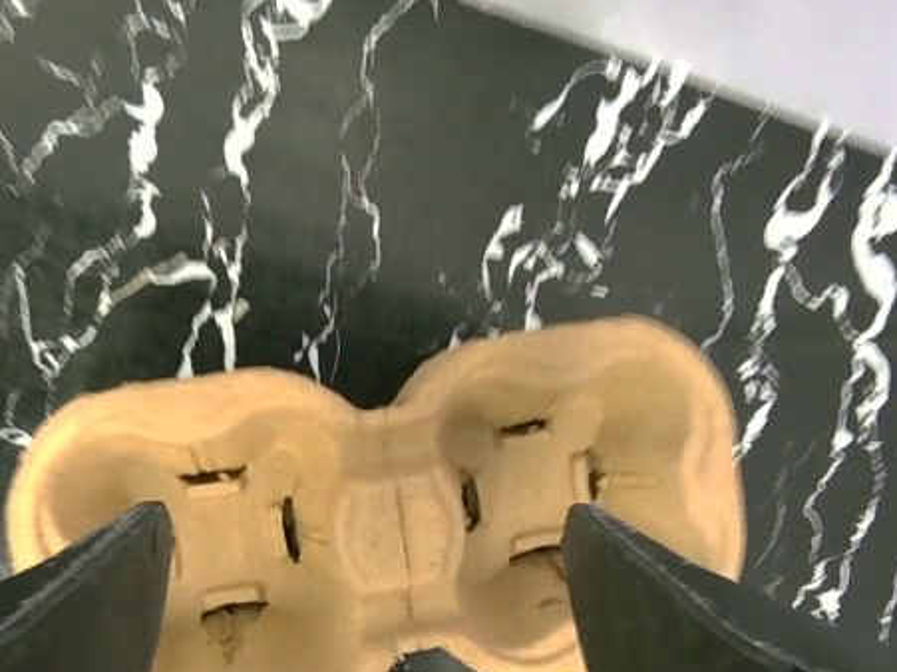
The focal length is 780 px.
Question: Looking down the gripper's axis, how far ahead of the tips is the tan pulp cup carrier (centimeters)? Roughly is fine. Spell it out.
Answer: four centimetres

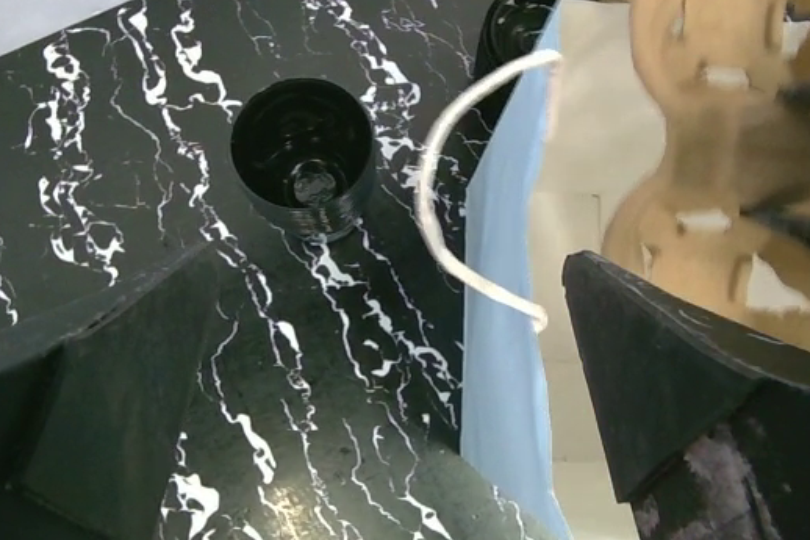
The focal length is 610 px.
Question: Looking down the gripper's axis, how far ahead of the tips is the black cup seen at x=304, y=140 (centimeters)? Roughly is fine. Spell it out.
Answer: twenty-three centimetres

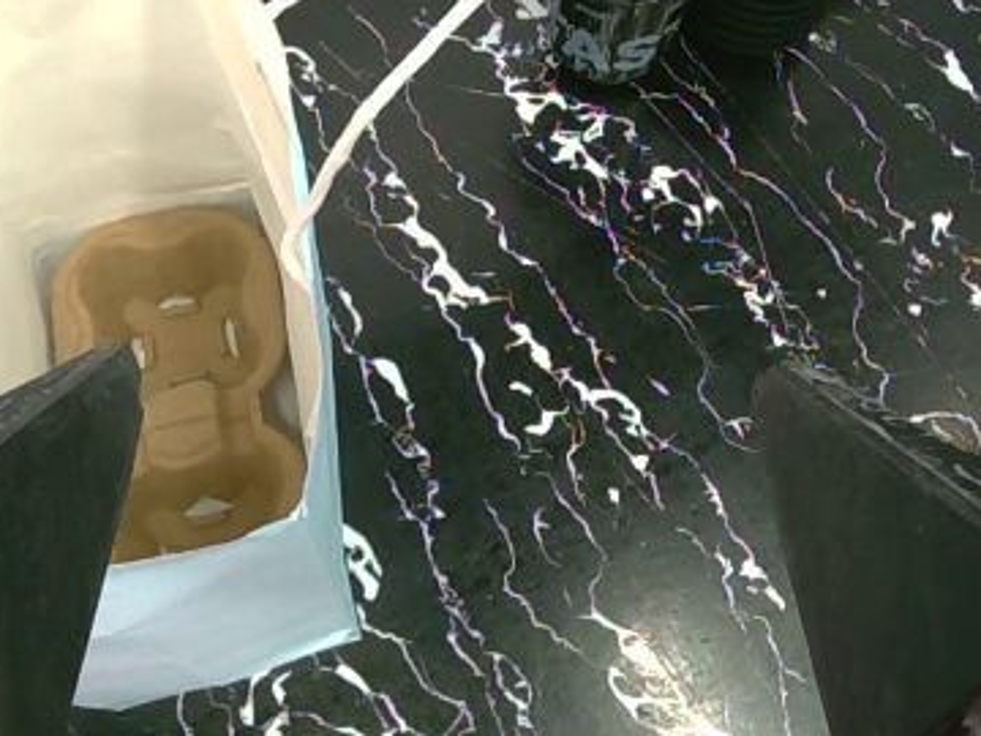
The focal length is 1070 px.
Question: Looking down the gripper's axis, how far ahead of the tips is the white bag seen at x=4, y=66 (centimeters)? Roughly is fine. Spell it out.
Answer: twenty-one centimetres

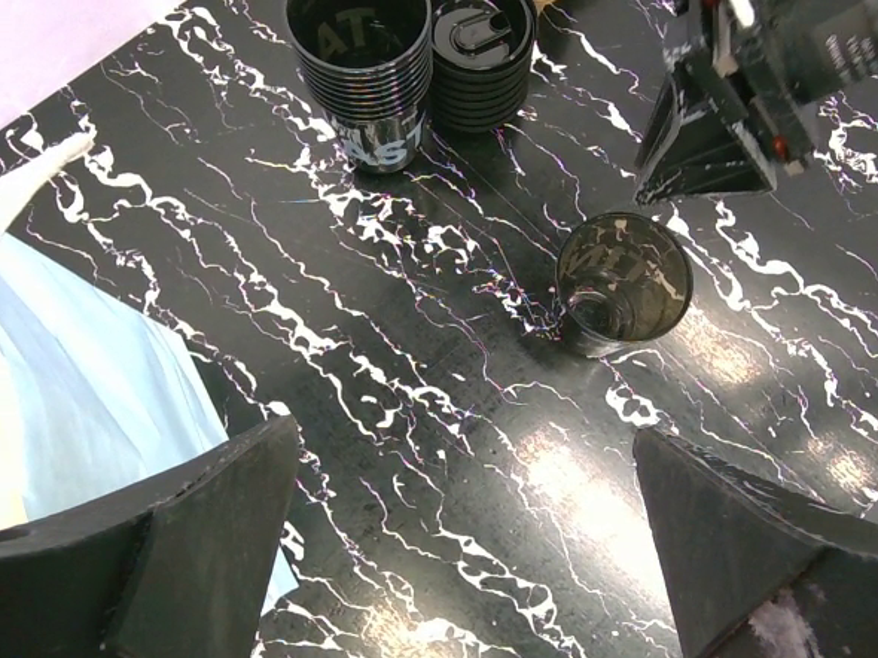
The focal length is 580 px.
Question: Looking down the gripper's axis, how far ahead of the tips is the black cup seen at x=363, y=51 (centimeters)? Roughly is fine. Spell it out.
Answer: thirty-six centimetres

